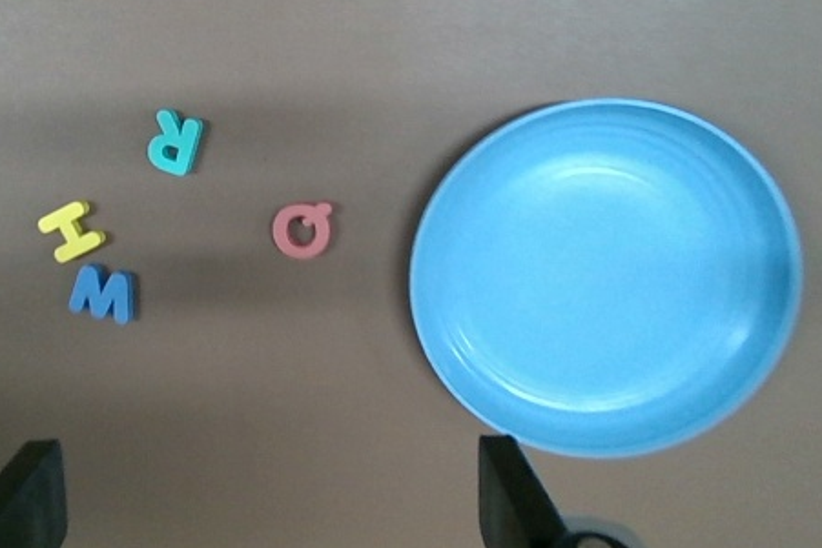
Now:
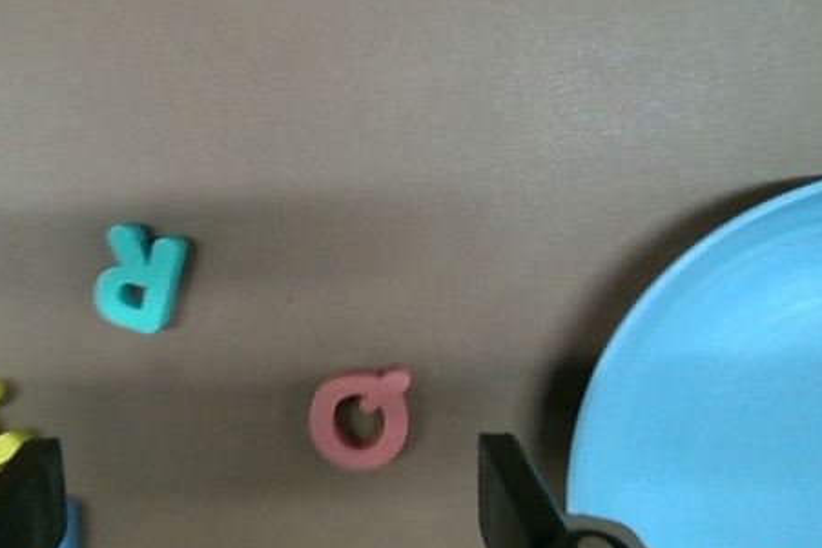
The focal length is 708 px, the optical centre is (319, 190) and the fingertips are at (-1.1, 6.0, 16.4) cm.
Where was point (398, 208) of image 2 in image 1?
[330, 106]
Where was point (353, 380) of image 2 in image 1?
[299, 207]
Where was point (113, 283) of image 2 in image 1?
[159, 144]
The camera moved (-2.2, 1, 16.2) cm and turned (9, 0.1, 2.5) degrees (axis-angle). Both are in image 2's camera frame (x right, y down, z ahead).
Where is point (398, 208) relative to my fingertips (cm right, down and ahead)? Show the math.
In image 1: (330, 106)
Lens distortion: small
Without the rotation = (330, 106) rotated by (-9, -0.1, -2.5) degrees = (327, 217)
Disparity in x = 327 − 398 = -71 px
Pixels from centre = 327 − 319 = 8 px
Depth = (focal length × move right − pixels from centre × move ahead) ÷ disparity = (708 × (-2.2) − 8 × 16.2) ÷ (-71) = (-1557.6 − 129.6) ÷ (-71) = -1687.2 ÷ (-71) = 23.8 cm
Right of the camera = (x − centre x) × depth ÷ focal length = (398 − 319) × 23.8 ÷ 708 = 2.7 cm
Down from the camera = (y − centre y) × depth ÷ focal length = (208 − 190) × 23.8 ÷ 708 = 0.6 cm
Offset = (right, down, depth) − fingertips = (2.7, 0.6, 23.8) − (-1.1, 6.0, 16.4) = (3.8, -5.4, 7.4) cm
Between the fingers? no
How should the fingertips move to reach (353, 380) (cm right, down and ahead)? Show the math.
In image 1: (299, 207)
Lens distortion: small
Without the rotation = (299, 207) rotated by (-9, -0.1, -2.5) degrees = (301, 321)
Disparity in y = 321 − 380 = -59 px
Pixels from centre = 321 − 190 = 131 px
Depth = (focal length × move down − pixels from centre × move ahead) ÷ disparity = (708 × 1 − 131 × 16.2) ÷ (-59) = (708 − 2122.2) ÷ (-59) = -1414.2 ÷ (-59) = 24.0 cm
Right of the camera = (x − centre x) × depth ÷ focal length = (353 − 319) × 24.0 ÷ 708 = 1.2 cm
Down from the camera = (y − centre y) × depth ÷ focal length = (380 − 190) × 24.0 ÷ 708 = 6.4 cm
Offset = (right, down, depth) − fingertips = (1.2, 6.4, 24.0) − (-1.1, 6.0, 16.4) = (2.3, 0.4, 7.6) cm
Between the fingers? no
